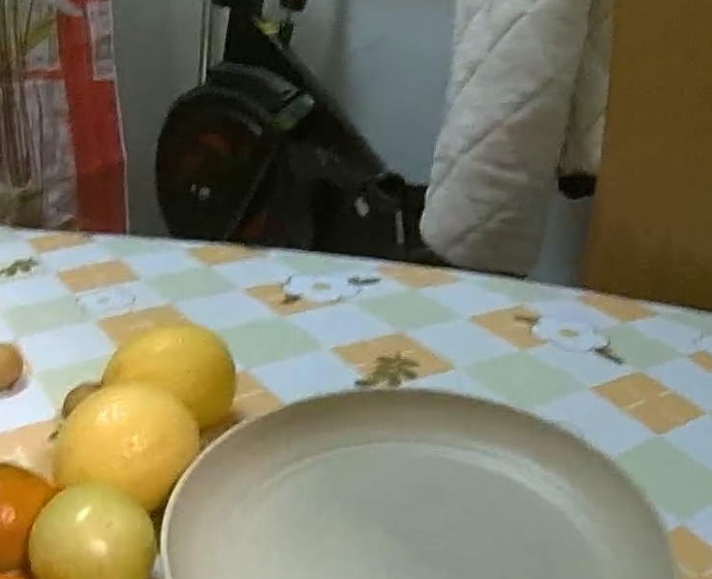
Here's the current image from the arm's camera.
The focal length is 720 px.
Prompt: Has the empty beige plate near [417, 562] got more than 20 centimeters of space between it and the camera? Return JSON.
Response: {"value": true}

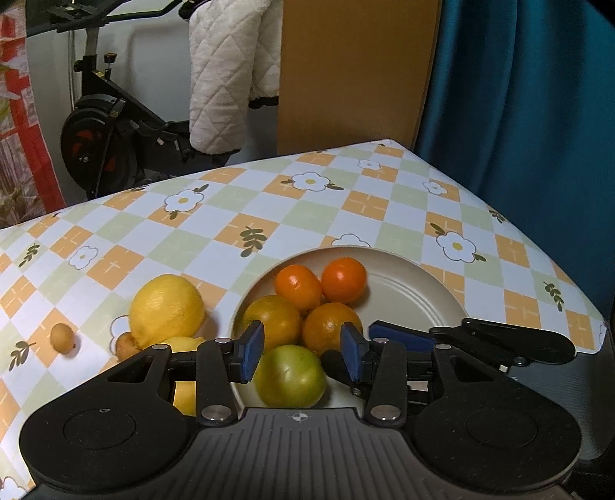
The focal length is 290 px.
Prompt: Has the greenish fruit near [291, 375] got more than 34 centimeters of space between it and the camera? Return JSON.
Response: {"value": false}

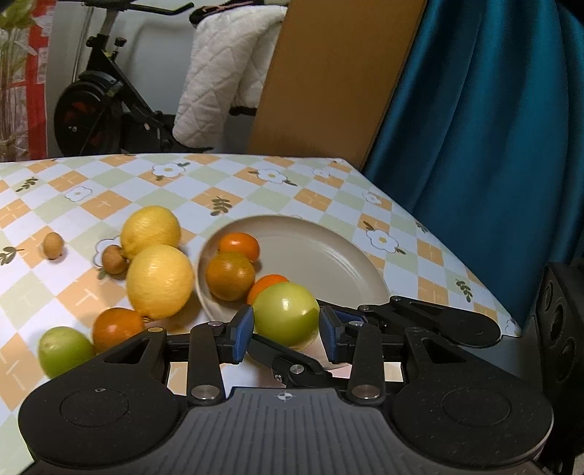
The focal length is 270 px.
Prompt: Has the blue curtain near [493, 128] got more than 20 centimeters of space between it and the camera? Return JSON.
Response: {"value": true}

